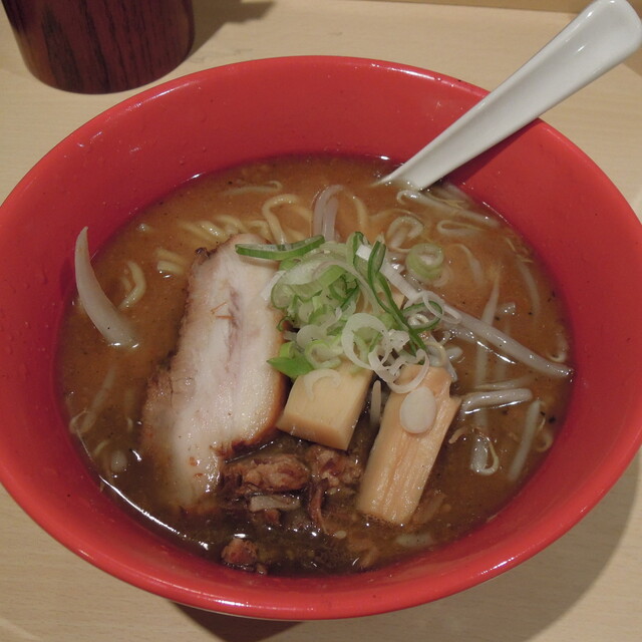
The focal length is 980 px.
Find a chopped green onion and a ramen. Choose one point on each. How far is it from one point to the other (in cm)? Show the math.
Chopped green onion: pixel (280, 249), depth ≈ 31.4 cm
Ramen: pixel (315, 365), depth ≈ 29.0 cm
Offset across the image ≈ 3.8 cm
Depth offset = 31.4 - 29.0 = 2.4 cm
Straight-line distance = sqrt(offset across the image^2 + depth offset^2) = sqrt(3.8^2 + 2.4^2) = 4.5 cm
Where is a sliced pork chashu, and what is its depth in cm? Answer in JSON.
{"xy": [216, 374], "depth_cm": 30.3}
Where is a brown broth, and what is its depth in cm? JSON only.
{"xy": [159, 337], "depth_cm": 31.8}
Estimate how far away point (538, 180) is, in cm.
32.4
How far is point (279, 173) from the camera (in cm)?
35.5
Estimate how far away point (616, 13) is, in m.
0.296
